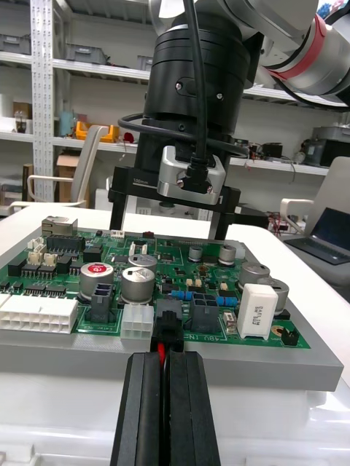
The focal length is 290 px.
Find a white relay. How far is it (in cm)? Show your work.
Location: (255, 309)
Edges: (251, 336), (262, 285)
Size in the image = sqrt((262 - 251)^2 + (336 - 285)^2) = 52 px
Real size ≈ 2.5 cm
Distance from the camera = focal length * real size / size in the image = 290 * 2.5 / 52 = 13.9 cm
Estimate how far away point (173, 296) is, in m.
0.166
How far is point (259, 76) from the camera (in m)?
2.545
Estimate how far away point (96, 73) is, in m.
2.185
